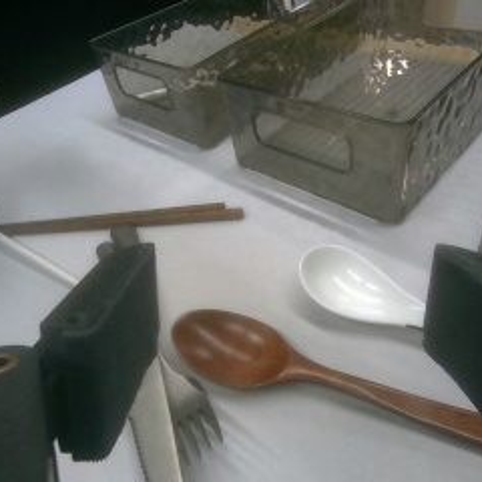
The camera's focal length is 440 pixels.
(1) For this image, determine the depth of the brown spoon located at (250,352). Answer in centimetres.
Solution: About 21.9 centimetres
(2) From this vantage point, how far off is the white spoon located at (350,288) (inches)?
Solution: About 9.7 inches
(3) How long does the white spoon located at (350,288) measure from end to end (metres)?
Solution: About 0.068 metres
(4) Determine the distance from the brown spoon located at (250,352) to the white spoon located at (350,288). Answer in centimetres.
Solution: About 6.9 centimetres
